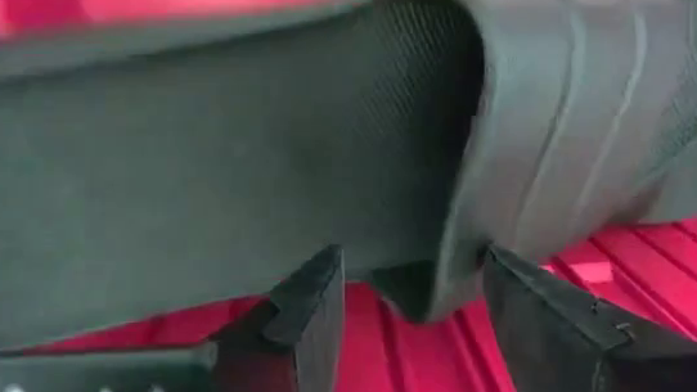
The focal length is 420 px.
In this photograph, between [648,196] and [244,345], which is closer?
[244,345]

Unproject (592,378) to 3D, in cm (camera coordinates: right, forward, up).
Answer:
(3.6, 5.9, -2.7)

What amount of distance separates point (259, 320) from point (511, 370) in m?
0.056

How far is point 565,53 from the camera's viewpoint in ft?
0.326

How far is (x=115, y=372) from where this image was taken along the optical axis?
0.037m

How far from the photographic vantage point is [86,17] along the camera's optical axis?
0.642ft

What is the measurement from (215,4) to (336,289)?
165mm

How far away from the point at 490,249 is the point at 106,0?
20.0 centimetres

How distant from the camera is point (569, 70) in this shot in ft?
0.331

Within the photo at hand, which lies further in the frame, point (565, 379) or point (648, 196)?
point (648, 196)

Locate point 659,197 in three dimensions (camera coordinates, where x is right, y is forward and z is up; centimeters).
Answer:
(15.7, 19.9, -0.1)

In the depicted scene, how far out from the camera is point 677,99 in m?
0.126

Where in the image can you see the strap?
(410,288)

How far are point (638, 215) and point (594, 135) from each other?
0.386ft

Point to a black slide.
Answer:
[219,171]

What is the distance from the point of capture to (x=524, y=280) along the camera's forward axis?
80mm

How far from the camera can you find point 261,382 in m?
0.050

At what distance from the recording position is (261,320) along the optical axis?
6.8 cm

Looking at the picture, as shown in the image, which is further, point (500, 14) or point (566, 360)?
point (500, 14)
